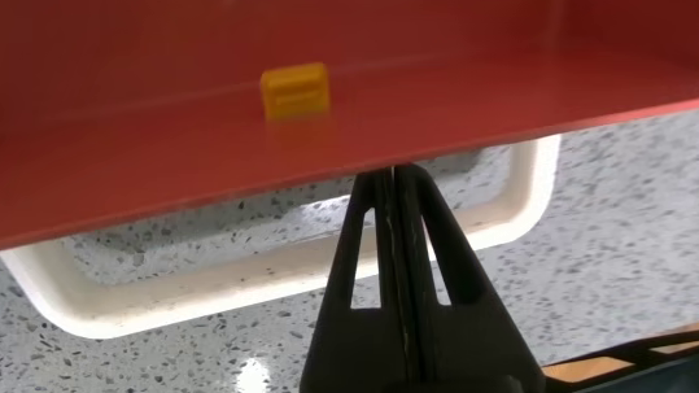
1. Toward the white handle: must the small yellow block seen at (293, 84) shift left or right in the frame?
left
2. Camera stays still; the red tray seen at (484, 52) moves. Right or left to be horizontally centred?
left
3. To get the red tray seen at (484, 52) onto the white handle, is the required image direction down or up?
down
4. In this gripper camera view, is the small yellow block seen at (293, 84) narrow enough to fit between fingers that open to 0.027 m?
yes
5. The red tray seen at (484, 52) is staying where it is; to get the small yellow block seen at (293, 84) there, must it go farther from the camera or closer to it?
farther
